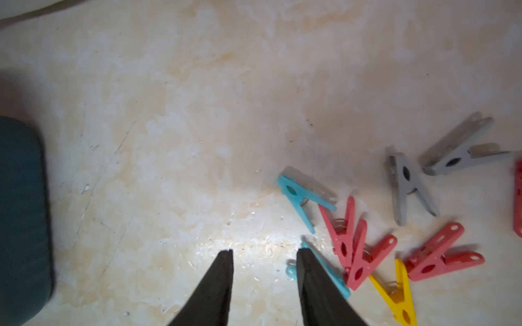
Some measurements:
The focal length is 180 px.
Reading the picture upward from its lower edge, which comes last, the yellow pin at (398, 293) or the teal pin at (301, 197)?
the teal pin
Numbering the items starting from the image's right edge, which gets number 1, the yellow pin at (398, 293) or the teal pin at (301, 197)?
the yellow pin
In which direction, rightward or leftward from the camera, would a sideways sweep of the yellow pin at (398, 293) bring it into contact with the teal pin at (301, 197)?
leftward
